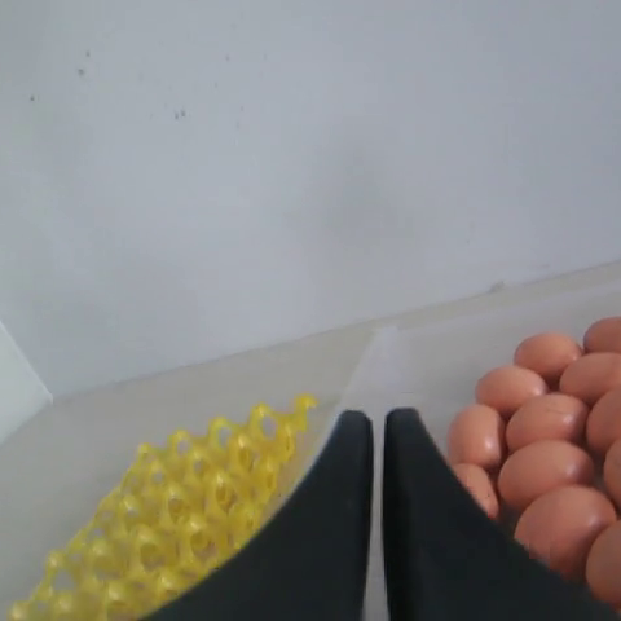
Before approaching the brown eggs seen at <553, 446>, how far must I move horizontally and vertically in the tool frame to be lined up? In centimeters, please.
right: 10.9 cm, down: 16.1 cm
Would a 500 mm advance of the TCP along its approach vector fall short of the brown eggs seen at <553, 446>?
no
